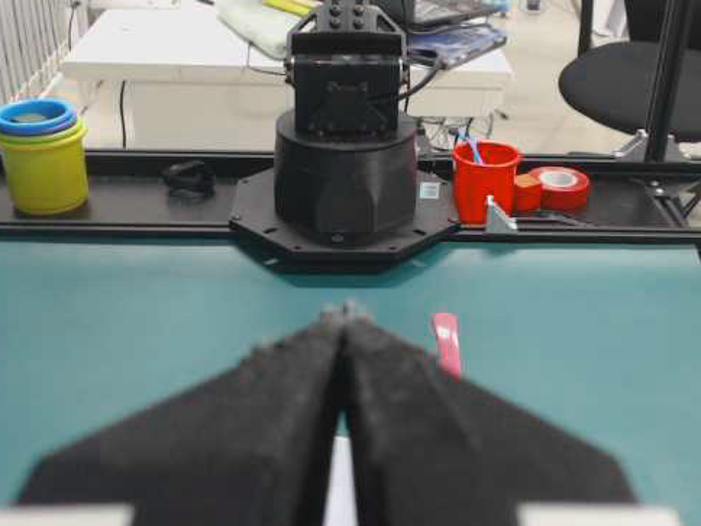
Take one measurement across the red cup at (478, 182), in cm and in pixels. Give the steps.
Actual size ≈ 5.7 cm
Opposite edges: (454, 182), (514, 182)
Size in the image = 514 - 454 = 60 px
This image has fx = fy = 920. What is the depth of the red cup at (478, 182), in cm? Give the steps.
Distance from the camera = focal length × actual size / size in the image = 920 × 5.7 / 60 = 87.4 cm
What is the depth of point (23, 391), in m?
0.63
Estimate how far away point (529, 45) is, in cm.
405.7
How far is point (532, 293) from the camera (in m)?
0.76
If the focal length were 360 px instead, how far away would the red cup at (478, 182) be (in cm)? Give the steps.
Distance from the camera = focal length × actual size / size in the image = 360 × 5.7 / 60 = 34.2 cm
